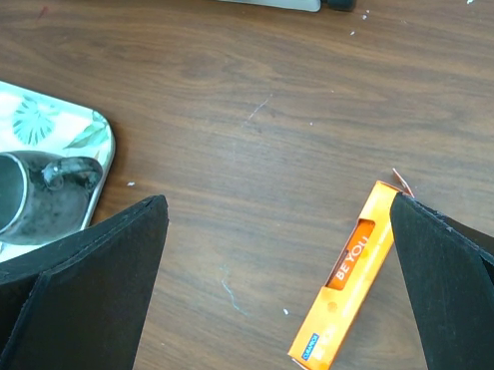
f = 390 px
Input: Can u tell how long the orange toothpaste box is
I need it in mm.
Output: Approximately 157 mm.
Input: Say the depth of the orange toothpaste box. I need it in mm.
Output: Approximately 305 mm.
